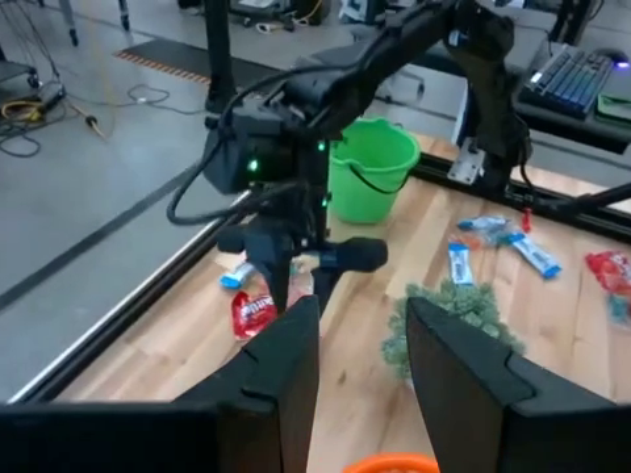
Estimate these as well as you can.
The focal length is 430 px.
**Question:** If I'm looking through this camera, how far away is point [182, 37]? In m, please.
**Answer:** Around 3.832 meters.

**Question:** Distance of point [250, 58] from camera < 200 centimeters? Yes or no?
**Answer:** no

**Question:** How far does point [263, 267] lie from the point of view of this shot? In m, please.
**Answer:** It's 0.474 meters away.

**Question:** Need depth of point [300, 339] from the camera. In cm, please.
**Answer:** Its depth is about 7.9 centimeters.

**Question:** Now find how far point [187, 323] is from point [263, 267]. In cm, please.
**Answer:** I get 16.8 centimeters.

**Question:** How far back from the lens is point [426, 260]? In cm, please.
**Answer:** Maybe 67.8 centimeters.

